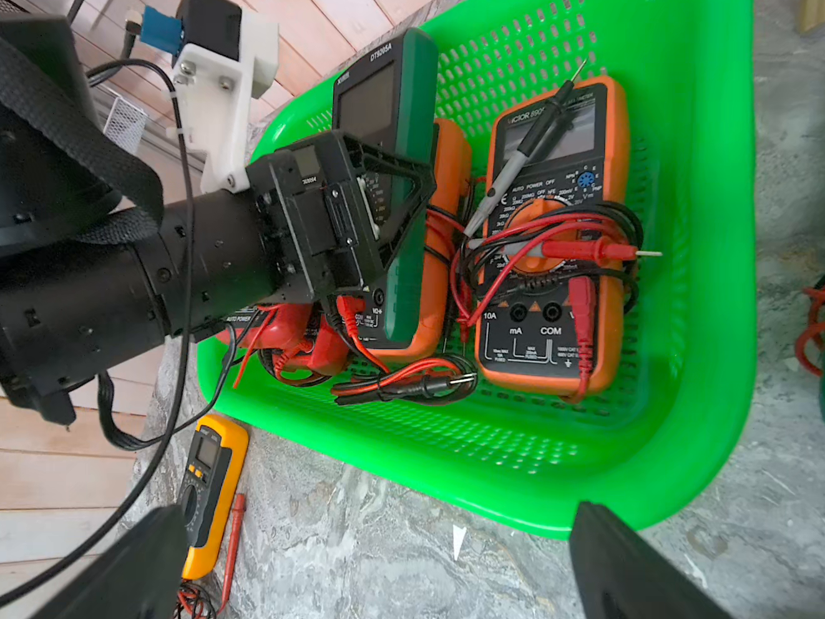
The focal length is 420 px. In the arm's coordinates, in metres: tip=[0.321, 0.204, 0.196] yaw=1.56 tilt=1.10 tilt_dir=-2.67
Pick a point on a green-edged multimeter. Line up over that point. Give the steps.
Green-edged multimeter: pixel (382, 108)
Spot straight below the gripper: (542, 524)
Offset right in the picture ≈ -0.056 m
Offset up in the picture ≈ 0.215 m
Picture right, in the arm's axes = (cos(yaw), sin(yaw)) = (cos(1.56), sin(1.56)) = (0.011, 1.000)
Picture up, in the arm's axes = (-sin(yaw), cos(yaw)) = (-1.000, 0.011)
Move = offset right × picture right + offset up × picture up = -0.056 × (0.011, 1.000) + 0.215 × (-1.000, 0.011) = (-0.216, -0.054) m
Target = tip + move = (0.321, 0.204) + (-0.216, -0.054) = (0.105, 0.150) m
Length of the move = √((-0.216)² + (-0.054)²) = 0.223 m
Lined up before the move (within 0.02 m)? 0.223 ≥ 0.02, so no
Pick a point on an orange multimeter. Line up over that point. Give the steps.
Orange multimeter: pixel (220, 436)
Spot straight below the gripper: (542, 524)
Offset right in the picture ≈ -0.360 m
Offset up in the picture ≈ 0.067 m
Picture right, in the arm's axes = (cos(yaw), sin(yaw)) = (cos(1.56), sin(1.56)) = (0.011, 1.000)
Picture up, in the arm's axes = (-sin(yaw), cos(yaw)) = (-1.000, 0.011)
Move = offset right × picture right + offset up × picture up = -0.360 × (0.011, 1.000) + 0.067 × (-1.000, 0.011) = (-0.071, -0.359) m
Target = tip + move = (0.321, 0.204) + (-0.071, -0.359) = (0.250, -0.155) m
Length of the move = √((-0.071)² + (-0.359)²) = 0.366 m
Lined up before the move (within 0.02 m)? 0.366 ≥ 0.02, so no
